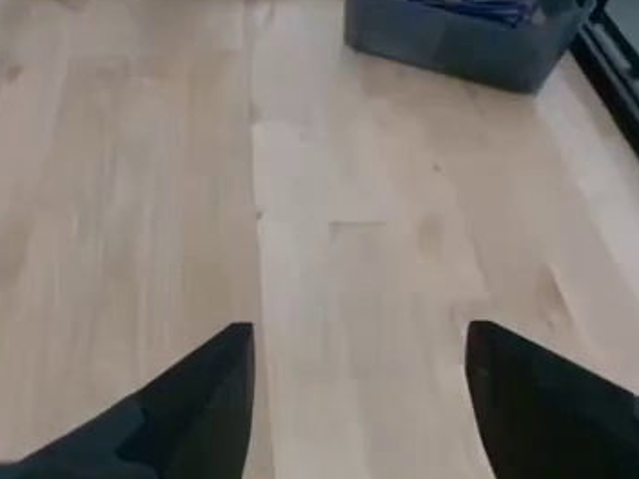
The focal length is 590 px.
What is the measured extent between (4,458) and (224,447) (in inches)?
9.30

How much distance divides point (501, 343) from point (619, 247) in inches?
13.51

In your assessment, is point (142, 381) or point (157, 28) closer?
point (142, 381)

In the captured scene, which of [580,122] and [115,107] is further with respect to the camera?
[580,122]

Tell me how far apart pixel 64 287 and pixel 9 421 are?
0.255 feet

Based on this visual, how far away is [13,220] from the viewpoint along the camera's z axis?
0.348 m

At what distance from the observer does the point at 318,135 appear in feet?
1.397

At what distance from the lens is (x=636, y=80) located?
48.8cm

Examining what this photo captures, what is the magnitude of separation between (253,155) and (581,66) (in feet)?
1.024

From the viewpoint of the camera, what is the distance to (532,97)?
1.591 ft

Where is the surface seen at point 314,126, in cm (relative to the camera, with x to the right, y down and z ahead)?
(-0.4, -8.3, 43.3)

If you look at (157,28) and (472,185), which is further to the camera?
(157,28)

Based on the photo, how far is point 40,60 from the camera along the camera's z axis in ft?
1.460

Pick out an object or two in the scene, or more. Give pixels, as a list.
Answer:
- purple-blue cable [505,11]

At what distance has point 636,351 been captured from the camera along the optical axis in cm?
34.1

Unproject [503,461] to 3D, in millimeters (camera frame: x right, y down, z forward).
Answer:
(28, 34, 91)

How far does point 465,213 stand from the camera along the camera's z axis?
0.395 m

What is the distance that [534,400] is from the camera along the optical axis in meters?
0.080
